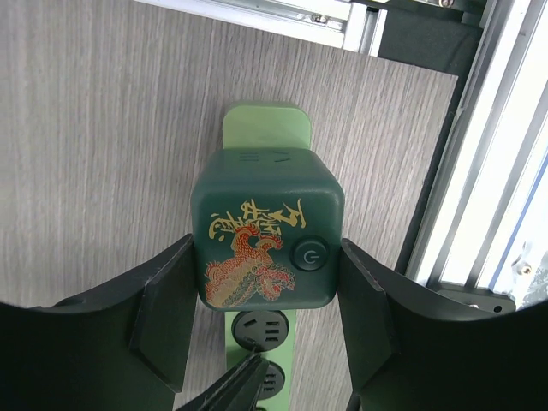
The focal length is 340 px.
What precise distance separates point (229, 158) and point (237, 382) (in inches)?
5.29

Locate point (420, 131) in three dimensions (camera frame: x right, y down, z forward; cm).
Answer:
(9.5, -4.8, 21.7)

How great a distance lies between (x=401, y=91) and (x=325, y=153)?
60 mm

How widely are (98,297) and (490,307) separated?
0.886 ft

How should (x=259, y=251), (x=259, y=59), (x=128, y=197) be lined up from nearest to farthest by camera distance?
(x=259, y=251) → (x=259, y=59) → (x=128, y=197)

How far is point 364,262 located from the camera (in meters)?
0.111

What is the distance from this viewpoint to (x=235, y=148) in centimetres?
16.6

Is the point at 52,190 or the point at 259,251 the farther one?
the point at 52,190

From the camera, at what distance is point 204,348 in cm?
25.9

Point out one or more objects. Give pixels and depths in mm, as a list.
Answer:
- plug (265, 231): 122 mm
- socket (264, 128): 167 mm

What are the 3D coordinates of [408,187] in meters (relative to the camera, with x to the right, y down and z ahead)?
(0.091, -0.012, 0.228)

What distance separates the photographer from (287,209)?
0.120 m

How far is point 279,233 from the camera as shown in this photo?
0.123m

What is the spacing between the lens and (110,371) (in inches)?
2.65

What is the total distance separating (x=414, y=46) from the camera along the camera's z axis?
216 millimetres

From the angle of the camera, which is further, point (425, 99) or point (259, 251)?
point (425, 99)

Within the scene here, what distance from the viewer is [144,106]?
0.205m

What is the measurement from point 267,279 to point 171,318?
0.127 feet
